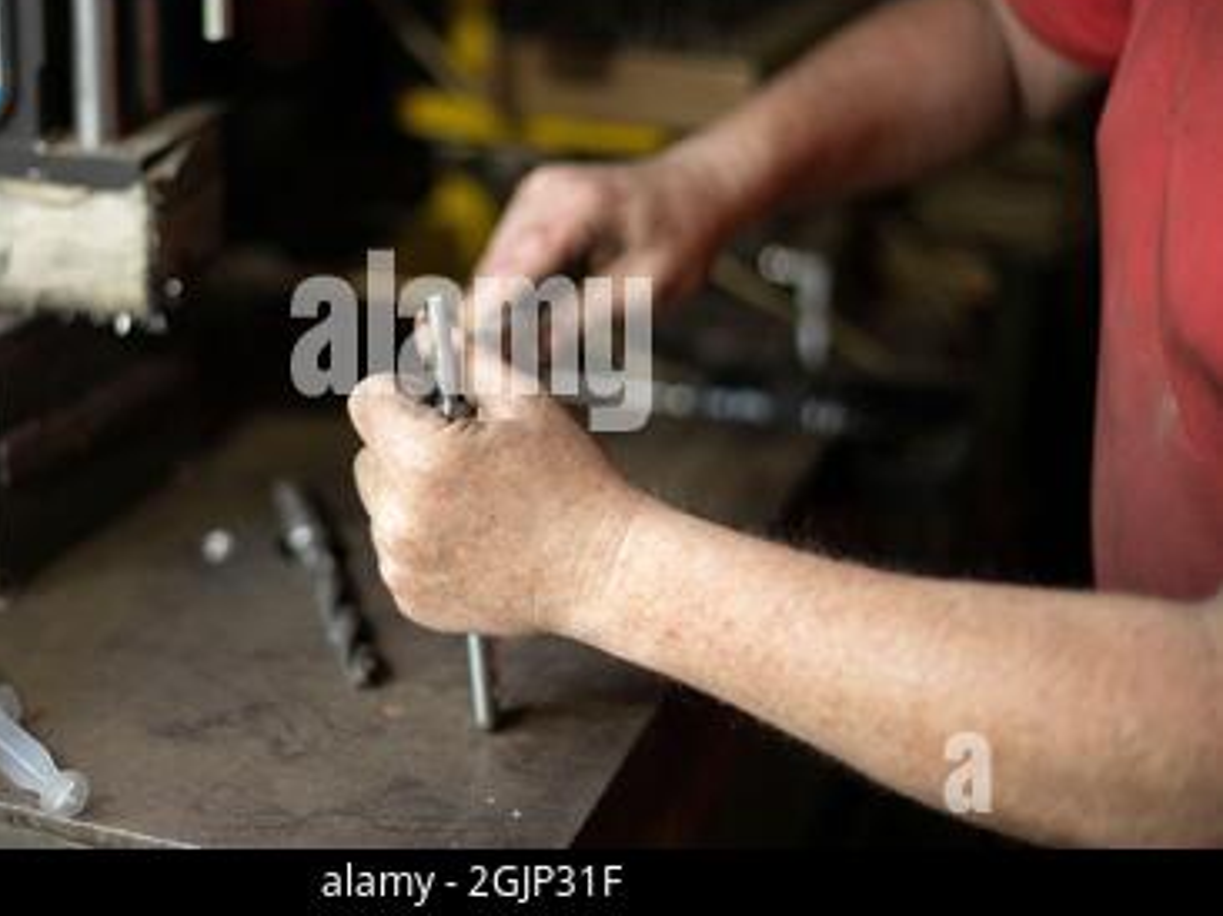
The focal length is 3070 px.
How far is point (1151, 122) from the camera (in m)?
1.212
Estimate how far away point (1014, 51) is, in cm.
142.5
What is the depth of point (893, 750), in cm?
106.4
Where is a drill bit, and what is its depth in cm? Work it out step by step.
Location: (456, 412)
Edge pixels: (439, 295), (489, 730)
Size in pixels = sqrt((489 - 439)^2 + (730 - 295)^2) = 438 px
Real size ≈ 16.0 cm
Depth = focal length * real size / size in pixels = 3070 * 16.0 / 438 = 112.1 cm
